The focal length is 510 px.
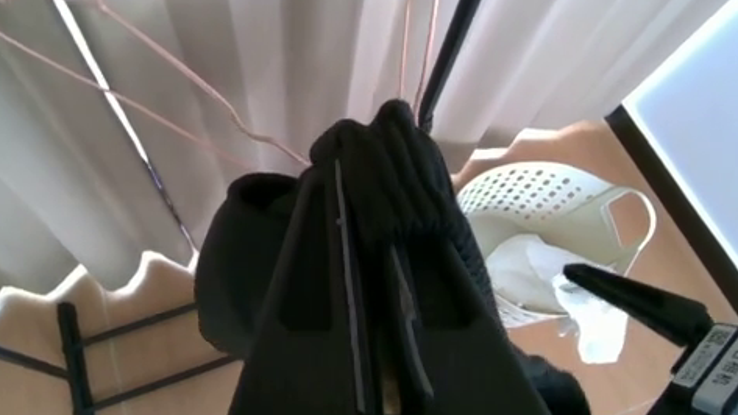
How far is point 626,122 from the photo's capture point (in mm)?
1754

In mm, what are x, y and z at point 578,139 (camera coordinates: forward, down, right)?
(1774, -230, 694)

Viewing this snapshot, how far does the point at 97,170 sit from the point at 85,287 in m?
0.541

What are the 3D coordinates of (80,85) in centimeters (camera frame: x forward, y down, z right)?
(73.1, -18.8, -44.0)

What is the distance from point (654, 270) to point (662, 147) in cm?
38.5

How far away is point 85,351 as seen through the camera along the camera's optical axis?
1272 mm

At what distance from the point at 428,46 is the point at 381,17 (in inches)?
4.88

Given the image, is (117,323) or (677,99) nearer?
(117,323)

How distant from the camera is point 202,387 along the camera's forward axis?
4.211 feet

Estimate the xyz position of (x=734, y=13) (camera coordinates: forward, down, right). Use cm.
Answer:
(134.9, -48.8, 91.0)

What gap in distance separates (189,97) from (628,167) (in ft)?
4.777

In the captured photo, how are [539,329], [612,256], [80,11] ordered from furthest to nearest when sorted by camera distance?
[539,329] → [612,256] → [80,11]

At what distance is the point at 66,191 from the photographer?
943 millimetres

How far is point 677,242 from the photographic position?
65.13 inches

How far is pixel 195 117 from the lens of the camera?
94.4 centimetres

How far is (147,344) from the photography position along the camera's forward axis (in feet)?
4.279

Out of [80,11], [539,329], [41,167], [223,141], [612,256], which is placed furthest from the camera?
[539,329]

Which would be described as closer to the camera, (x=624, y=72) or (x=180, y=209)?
(x=180, y=209)

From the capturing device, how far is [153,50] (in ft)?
2.416

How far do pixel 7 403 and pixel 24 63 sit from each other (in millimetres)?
973

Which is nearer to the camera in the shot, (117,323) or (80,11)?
(80,11)

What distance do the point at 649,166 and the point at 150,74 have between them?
155.8cm

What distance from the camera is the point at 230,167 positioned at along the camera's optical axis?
1.151 meters
